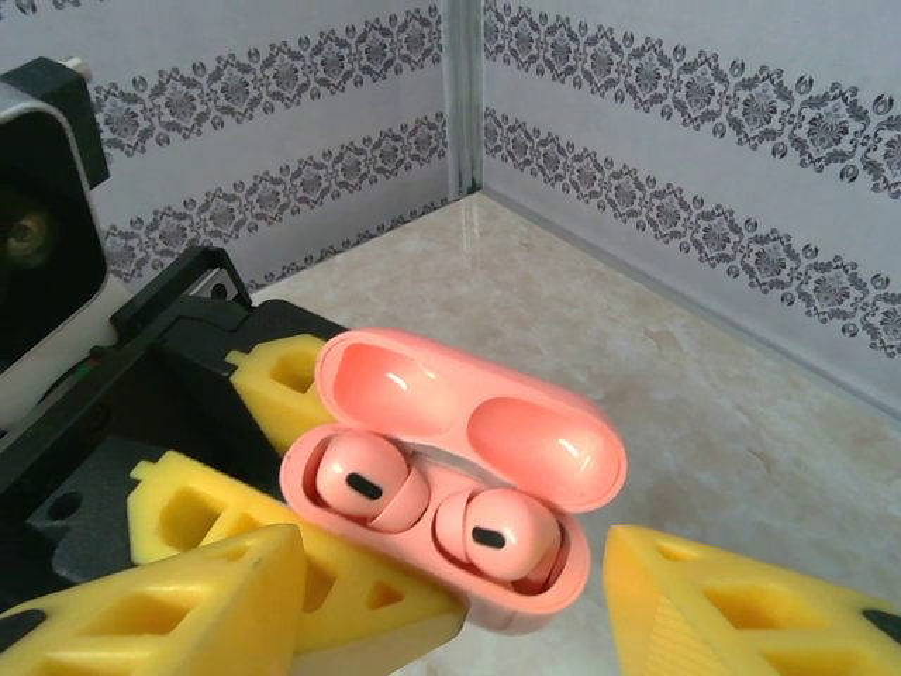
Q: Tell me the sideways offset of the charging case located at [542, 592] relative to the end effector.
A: 0.016 meters right.
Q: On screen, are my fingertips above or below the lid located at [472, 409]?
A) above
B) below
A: B
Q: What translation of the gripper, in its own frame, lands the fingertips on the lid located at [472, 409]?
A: 0.003 meters right; 0.017 meters up; 0.018 meters forward.
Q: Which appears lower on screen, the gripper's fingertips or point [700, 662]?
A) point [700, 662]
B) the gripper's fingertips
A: A
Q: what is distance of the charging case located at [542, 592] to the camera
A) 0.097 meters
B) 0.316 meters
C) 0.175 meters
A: A
